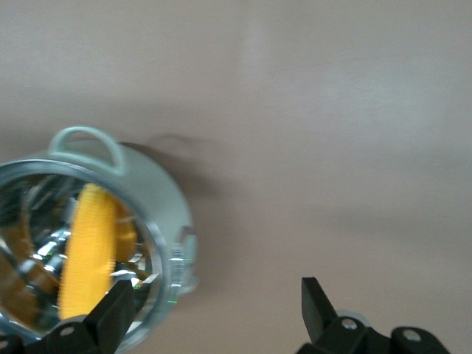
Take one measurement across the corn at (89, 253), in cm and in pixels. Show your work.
Real span ≈ 5.3 cm
Edge pixels: (67, 249), (114, 258)
Span in the image = √((114 - 67)² + (258 - 249)²) = 48 px
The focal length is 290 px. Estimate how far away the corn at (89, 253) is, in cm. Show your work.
Distance = focal length × real span / span in the image = 290 × 5.3 / 48 = 32.0 cm
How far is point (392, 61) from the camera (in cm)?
36.3
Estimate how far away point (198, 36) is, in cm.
36.2
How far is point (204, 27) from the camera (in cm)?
35.9
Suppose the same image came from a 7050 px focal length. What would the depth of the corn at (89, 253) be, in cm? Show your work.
Distance = focal length × real span / span in the image = 7050 × 5.3 / 48 = 778.4 cm
